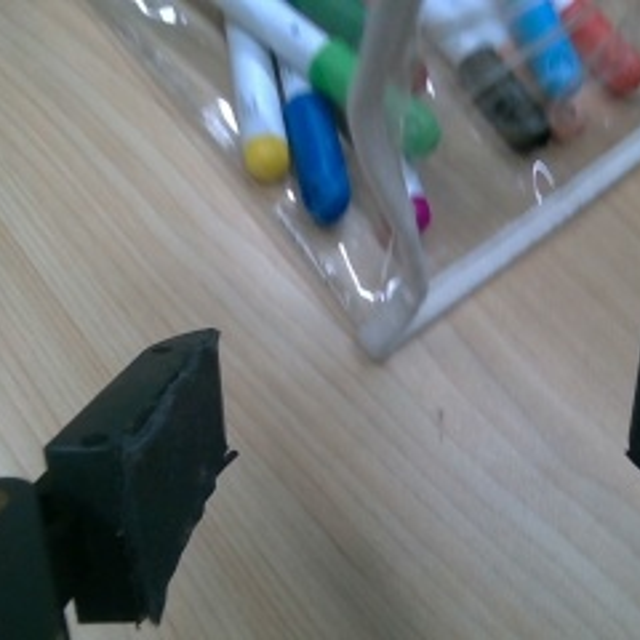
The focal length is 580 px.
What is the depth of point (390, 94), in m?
0.106
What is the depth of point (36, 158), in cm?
18.2
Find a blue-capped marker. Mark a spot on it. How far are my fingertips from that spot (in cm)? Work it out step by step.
Where the fingertips would meet: at (423, 354), depth ≈ 11.2 cm
Blue-capped marker: at (545, 46), depth ≈ 22.2 cm
Ahead = object depth - fingertip depth = 22.2 - 11.2 = 11.0 cm
Right of the fingertips ≈ 5.6 cm
Down from the fingertips ≈ -11.2 cm
Straight-line distance = √(ahead² + right² + down²) = √(11.0² + 5.6² + (-11.2)²) = 16.7 cm
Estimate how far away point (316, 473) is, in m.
0.159
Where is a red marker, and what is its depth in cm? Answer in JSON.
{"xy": [617, 62], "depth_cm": 24.7}
